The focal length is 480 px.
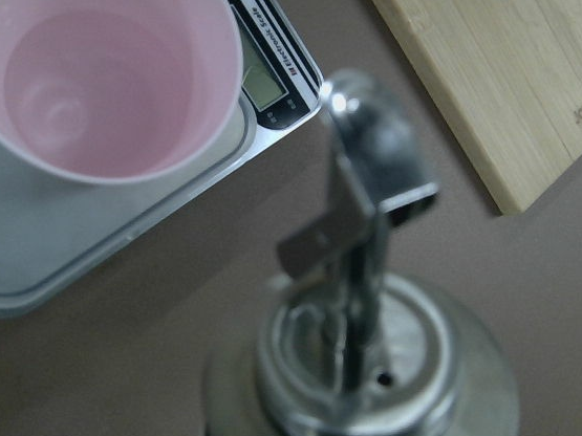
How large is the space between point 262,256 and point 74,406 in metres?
0.118

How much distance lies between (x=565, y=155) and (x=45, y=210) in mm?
329

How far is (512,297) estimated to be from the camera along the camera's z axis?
1.103 feet

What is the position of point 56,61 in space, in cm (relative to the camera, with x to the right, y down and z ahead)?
(-9.2, -6.1, 18.9)

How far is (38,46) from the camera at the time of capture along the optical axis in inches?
6.91

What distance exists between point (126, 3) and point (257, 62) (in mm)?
99

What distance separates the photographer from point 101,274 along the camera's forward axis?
0.241 meters

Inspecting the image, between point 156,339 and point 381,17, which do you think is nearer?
point 156,339

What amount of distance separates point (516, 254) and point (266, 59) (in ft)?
0.720

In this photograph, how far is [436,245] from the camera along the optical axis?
0.316 meters

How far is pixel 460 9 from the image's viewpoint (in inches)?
12.37

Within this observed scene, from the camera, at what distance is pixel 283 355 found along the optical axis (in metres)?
0.130

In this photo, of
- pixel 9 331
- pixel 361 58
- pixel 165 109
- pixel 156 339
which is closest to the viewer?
pixel 165 109

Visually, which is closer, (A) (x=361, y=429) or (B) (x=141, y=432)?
(A) (x=361, y=429)

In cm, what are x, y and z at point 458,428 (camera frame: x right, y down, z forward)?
(4.7, 5.9, 13.5)

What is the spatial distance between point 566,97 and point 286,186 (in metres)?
0.219

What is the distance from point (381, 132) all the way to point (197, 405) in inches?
7.74

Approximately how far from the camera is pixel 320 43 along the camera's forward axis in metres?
0.294

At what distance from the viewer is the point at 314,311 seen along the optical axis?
133 mm

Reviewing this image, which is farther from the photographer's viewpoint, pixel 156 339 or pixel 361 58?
pixel 361 58

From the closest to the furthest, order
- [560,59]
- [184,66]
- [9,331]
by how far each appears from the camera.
[184,66] → [9,331] → [560,59]

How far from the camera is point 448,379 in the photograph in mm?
131

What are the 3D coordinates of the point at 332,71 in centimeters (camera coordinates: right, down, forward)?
(2.6, -9.0, 29.6)
